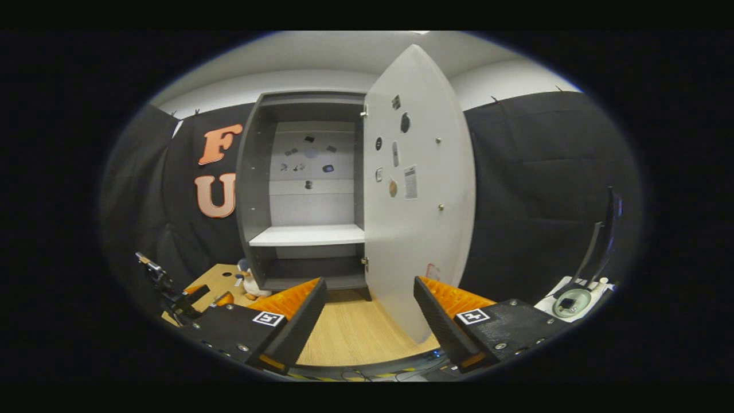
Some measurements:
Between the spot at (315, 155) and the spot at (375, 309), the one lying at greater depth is the spot at (315, 155).
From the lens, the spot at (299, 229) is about 70 centimetres away.
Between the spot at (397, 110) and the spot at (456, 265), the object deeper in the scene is the spot at (397, 110).
